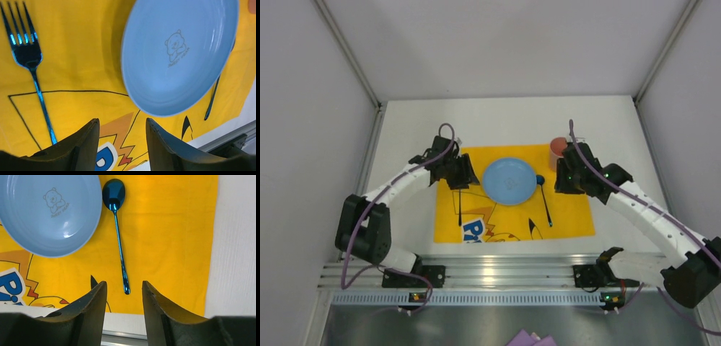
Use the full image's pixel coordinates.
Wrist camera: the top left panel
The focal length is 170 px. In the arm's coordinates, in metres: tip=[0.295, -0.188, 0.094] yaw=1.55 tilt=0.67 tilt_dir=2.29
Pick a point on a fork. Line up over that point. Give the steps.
Fork: at (28, 54)
Where the gripper would land: (92, 94)
Gap right in the picture: about -0.060 m
Gap up in the picture: about 0.055 m
Picture right, in the arm's axes = (cos(yaw), sin(yaw)) = (cos(1.55), sin(1.55)) = (0.021, 1.000)
Picture up, in the arm's axes = (-sin(yaw), cos(yaw)) = (-1.000, 0.021)
Move = gap right * picture right + gap up * picture up = -0.060 * (0.021, 1.000) + 0.055 * (-1.000, 0.021) = (-0.056, -0.059) m
Goal = tip + move = (0.295, -0.188) + (-0.056, -0.059) = (0.239, -0.247) m
Distance to move = sqrt((-0.056)^2 + (-0.059)^2) = 0.081 m
Lined up to begin with (within 0.02 m)? 0.081 >= 0.02, so no
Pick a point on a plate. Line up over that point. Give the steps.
Plate: at (179, 53)
Where the gripper would land: (92, 94)
Gap right in the picture: about 0.136 m
Gap up in the picture: about 0.039 m
Picture right, in the arm's axes = (cos(yaw), sin(yaw)) = (cos(1.55), sin(1.55)) = (0.021, 1.000)
Picture up, in the arm's axes = (-sin(yaw), cos(yaw)) = (-1.000, 0.021)
Move = gap right * picture right + gap up * picture up = 0.136 * (0.021, 1.000) + 0.039 * (-1.000, 0.021) = (-0.036, 0.137) m
Goal = tip + move = (0.295, -0.188) + (-0.036, 0.137) = (0.259, -0.051) m
Distance to move = sqrt((-0.036)^2 + 0.137^2) = 0.142 m
Lined up to begin with (within 0.02 m)? 0.142 >= 0.02, so no
